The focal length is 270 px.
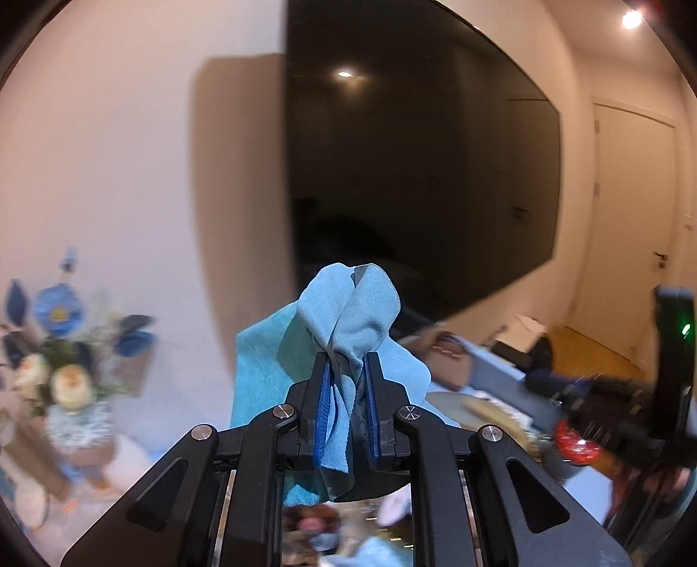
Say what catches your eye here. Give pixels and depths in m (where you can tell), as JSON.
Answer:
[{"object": "light blue cloth", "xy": [349, 314], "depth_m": 0.108}, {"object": "pale wall", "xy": [109, 166]}]

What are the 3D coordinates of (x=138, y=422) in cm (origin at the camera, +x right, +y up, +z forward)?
(-32.7, -20.8, 28.9)

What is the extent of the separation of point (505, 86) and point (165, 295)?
675 mm

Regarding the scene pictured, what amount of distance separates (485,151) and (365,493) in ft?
1.512

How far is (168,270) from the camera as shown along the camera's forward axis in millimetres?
265

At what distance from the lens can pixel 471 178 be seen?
34.7cm

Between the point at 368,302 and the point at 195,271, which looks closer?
the point at 368,302

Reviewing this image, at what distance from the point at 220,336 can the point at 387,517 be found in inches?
12.27

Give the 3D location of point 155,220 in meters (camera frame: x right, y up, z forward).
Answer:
(-0.213, 0.078, 0.237)

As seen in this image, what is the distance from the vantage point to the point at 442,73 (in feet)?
0.857

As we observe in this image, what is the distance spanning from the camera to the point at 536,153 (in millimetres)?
467

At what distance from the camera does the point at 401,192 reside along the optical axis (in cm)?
28.6

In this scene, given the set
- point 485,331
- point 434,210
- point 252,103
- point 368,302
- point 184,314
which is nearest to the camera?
point 368,302

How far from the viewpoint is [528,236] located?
0.544m

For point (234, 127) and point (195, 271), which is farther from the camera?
point (195, 271)

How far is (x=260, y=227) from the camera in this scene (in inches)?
12.28

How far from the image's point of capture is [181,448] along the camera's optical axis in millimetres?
55

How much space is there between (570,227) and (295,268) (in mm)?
1786
